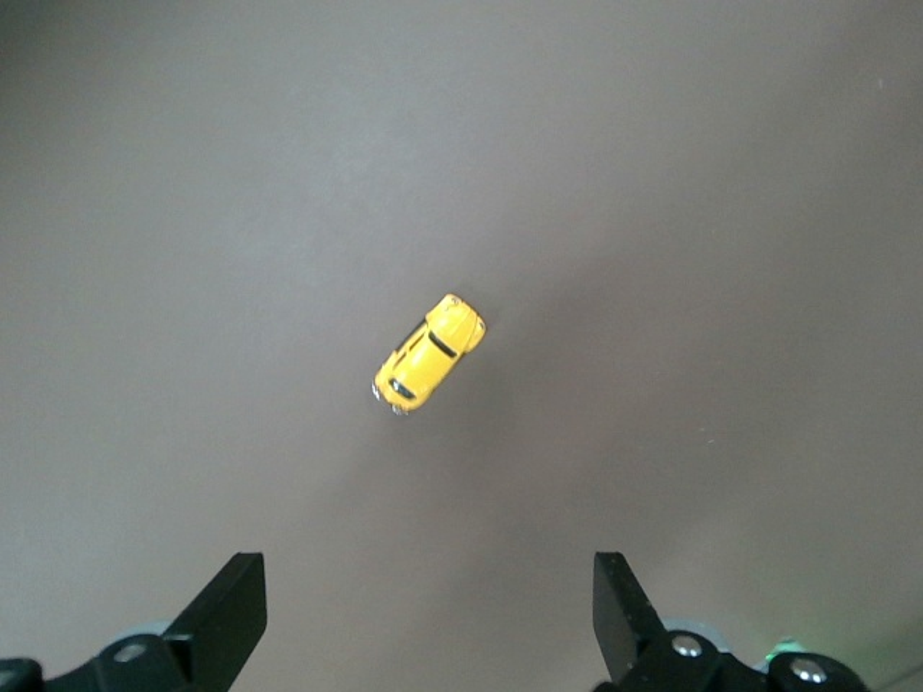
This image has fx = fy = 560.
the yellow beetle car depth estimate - 463 mm
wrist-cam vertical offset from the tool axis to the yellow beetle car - 52 mm up
